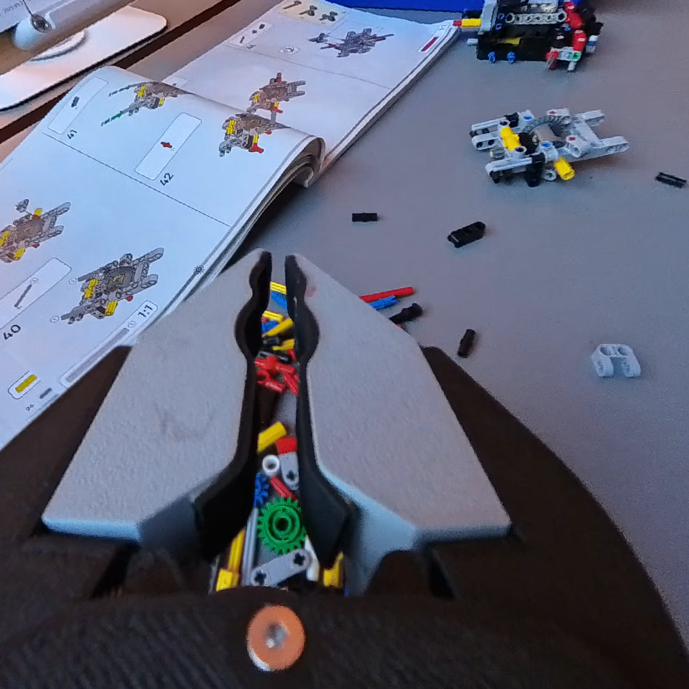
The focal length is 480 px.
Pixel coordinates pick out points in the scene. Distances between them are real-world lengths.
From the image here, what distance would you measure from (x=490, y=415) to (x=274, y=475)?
0.144 metres

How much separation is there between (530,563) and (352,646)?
0.026m

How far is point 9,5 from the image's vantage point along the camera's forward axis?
0.296 metres

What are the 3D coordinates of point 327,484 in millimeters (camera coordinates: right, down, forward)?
(-3, 20, 72)

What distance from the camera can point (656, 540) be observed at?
0.708ft

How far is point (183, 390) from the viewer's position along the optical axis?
83 millimetres

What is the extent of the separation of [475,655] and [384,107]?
396 millimetres

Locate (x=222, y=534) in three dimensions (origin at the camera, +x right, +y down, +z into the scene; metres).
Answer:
(-0.019, 0.029, 0.075)

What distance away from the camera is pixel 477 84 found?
0.413 m

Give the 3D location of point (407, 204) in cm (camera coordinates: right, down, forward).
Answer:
(3.9, -9.5, 32.3)

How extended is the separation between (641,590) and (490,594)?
0.018 meters

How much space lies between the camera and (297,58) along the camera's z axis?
1.387 feet

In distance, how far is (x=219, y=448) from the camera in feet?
0.244

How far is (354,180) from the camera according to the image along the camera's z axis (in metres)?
0.336

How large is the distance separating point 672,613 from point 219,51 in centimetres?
50.1

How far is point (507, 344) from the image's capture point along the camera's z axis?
265 millimetres

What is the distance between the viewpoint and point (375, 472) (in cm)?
7.4
